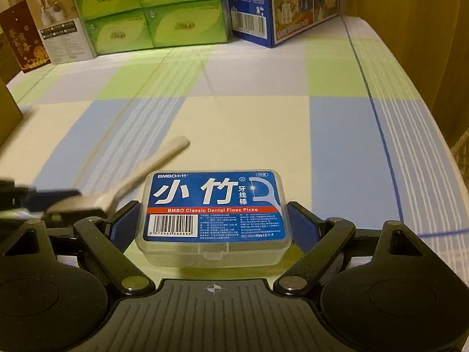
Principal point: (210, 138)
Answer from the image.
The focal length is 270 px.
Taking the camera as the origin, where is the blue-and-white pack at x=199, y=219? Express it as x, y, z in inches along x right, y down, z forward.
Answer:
-0.3, 1.4, 4.8
